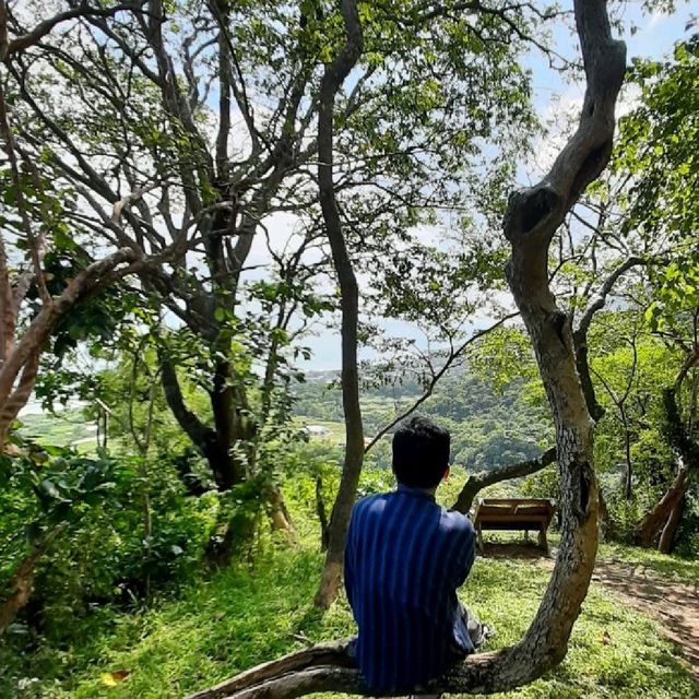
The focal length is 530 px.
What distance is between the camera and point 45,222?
2779 millimetres

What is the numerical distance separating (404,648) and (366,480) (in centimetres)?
703

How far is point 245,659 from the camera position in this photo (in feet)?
12.7

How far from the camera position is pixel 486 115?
6.30 m

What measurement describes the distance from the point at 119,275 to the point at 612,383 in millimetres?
12852

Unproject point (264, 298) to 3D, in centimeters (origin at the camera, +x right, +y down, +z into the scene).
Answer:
(-59, -35, 367)

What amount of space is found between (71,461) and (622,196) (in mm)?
4850

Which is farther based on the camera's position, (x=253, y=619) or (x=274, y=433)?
(x=274, y=433)

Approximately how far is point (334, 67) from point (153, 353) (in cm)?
358

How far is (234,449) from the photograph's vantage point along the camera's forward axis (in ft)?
19.1

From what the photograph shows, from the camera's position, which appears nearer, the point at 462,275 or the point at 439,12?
the point at 439,12

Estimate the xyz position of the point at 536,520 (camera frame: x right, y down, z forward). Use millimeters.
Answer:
(2888, 2635, 8164)

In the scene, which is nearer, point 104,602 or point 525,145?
point 104,602

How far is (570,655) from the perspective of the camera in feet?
12.4

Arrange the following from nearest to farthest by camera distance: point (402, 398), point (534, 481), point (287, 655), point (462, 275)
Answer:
point (287, 655), point (462, 275), point (402, 398), point (534, 481)

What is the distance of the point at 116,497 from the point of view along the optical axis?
14.9ft

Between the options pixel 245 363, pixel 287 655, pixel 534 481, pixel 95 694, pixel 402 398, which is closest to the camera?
pixel 287 655

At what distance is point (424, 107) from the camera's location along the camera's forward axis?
5.90 metres

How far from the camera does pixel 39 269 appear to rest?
2.52 metres

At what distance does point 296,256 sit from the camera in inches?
304

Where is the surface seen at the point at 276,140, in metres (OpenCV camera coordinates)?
(-0.78, -2.24, 5.68)

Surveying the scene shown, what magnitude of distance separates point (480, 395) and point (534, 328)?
17.9 meters

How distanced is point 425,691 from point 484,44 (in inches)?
234
